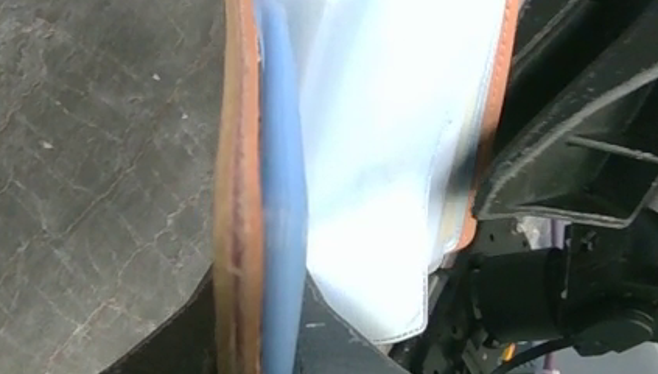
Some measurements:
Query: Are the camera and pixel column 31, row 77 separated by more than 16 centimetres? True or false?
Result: True.
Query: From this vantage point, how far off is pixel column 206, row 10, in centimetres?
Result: 36.2 centimetres.
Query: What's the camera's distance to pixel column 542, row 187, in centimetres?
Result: 19.4 centimetres.
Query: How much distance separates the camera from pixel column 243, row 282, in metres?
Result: 0.084 metres.
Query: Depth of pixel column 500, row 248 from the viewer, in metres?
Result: 0.536 metres.
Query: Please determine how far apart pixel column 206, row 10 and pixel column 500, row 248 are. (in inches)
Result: 11.8 inches.
